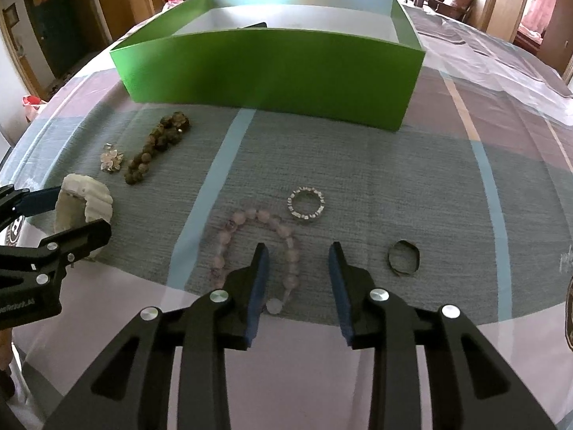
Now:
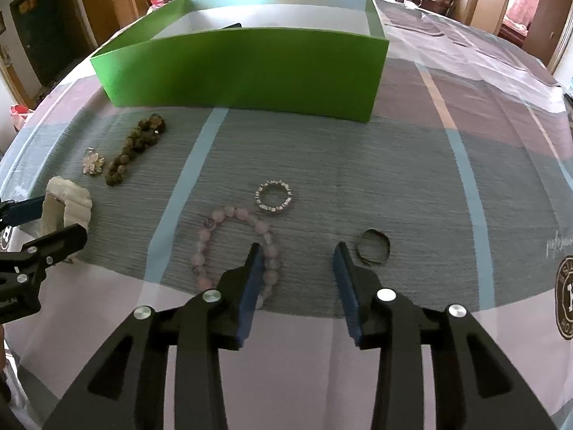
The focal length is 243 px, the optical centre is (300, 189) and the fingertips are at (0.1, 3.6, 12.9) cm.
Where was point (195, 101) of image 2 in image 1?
[220, 100]
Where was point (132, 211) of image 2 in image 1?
[154, 212]
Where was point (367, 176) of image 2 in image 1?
[397, 186]
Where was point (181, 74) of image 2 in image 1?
[207, 71]
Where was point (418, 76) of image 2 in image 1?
[443, 85]
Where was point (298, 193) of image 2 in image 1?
[330, 201]
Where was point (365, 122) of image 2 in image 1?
[394, 131]
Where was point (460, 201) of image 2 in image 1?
[484, 214]
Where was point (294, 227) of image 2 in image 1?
[327, 236]
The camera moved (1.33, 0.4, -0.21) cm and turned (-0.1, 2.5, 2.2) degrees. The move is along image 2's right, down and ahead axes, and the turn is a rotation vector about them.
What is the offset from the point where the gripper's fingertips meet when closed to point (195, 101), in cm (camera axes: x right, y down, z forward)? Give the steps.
Match in image 1: (220, 100)
Lens distortion: too large to triangulate
Depth by eye ≈ 19.2 cm
Right of the camera ≈ -9.3 cm
Down from the camera ≈ -7.8 cm
Offset = (right, down, depth) - fingertips = (-9.3, -7.8, 19.2) - (0.1, 3.6, 12.9) = (-9.4, -11.4, 6.3) cm
Between the fingers? no
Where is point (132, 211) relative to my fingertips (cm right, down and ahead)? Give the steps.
Match in image 1: (154, 212)
Lens distortion: too large to triangulate
Depth by eye ≈ 14.2 cm
Right of the camera ≈ -11.9 cm
Down from the camera ≈ 1.5 cm
Offset = (right, down, depth) - fingertips = (-11.9, 1.5, 14.2) - (0.1, 3.6, 12.9) = (-12.0, -2.1, 1.3) cm
Between the fingers? no
